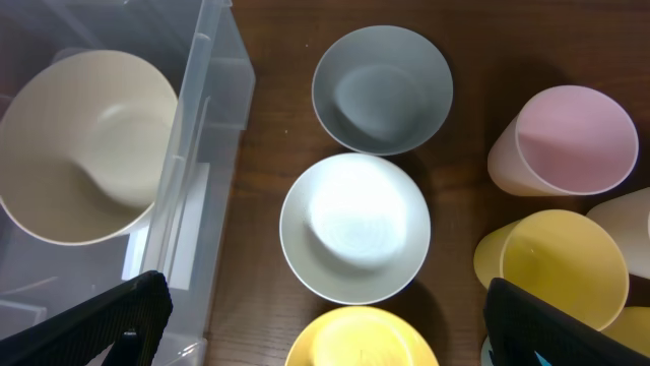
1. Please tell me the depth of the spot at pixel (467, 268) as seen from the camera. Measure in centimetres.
28.9 centimetres
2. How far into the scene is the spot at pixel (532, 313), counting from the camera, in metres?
0.072 metres
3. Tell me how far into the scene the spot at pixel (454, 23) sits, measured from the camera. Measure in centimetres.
33.3 centimetres
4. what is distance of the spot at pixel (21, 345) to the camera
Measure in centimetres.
5.9 centimetres
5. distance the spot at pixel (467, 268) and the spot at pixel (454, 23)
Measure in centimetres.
24.1 centimetres
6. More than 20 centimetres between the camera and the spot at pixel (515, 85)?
yep
